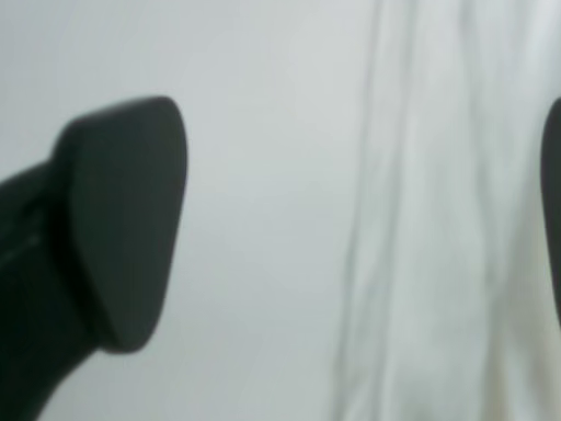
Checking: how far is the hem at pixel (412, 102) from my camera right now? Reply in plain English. The camera sees the hem at pixel (412, 102) at a depth of 28.8 centimetres.
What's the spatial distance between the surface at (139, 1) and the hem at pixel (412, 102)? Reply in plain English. The hem at pixel (412, 102) lies at a distance from the surface at (139, 1) of about 14.6 centimetres.
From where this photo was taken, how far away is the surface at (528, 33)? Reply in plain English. The camera sees the surface at (528, 33) at a depth of 28.3 centimetres.
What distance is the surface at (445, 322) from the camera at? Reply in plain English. The range from the camera to the surface at (445, 322) is 27.7 centimetres.
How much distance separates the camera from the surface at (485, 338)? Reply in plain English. The camera depth at the surface at (485, 338) is 27.2 centimetres.
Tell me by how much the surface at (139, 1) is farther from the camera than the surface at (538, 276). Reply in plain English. The difference in camera distance, the surface at (139, 1) minus the surface at (538, 276), is 4.0 centimetres.
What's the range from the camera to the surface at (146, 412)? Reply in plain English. The camera depth at the surface at (146, 412) is 29.1 centimetres.
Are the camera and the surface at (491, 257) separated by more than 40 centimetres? no
